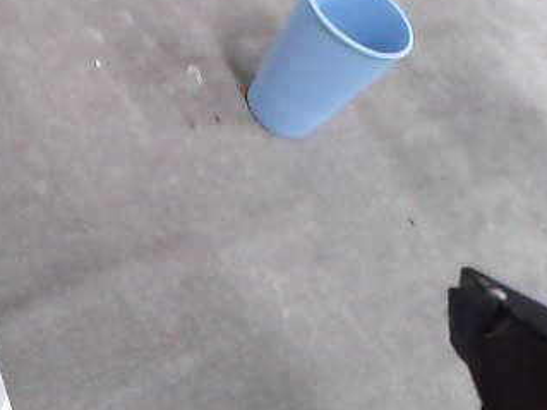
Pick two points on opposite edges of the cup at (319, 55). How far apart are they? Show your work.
Physical size: about 6.7 cm
Opposite edges: (279, 33), (368, 83)
Size in pixels = sqrt((368 - 279)^2 + (83 - 33)^2) = 102 px
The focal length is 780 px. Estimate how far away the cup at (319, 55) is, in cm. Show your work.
Depth = focal length * physical size / size in pixels = 780 * 6.7 / 102 = 51.2 cm
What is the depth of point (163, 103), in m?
0.535
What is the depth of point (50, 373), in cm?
38.2
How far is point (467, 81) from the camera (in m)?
0.739
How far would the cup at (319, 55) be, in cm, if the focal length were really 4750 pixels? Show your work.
Depth = focal length * physical size / size in pixels = 4750 * 6.7 / 102 = 312.0 cm
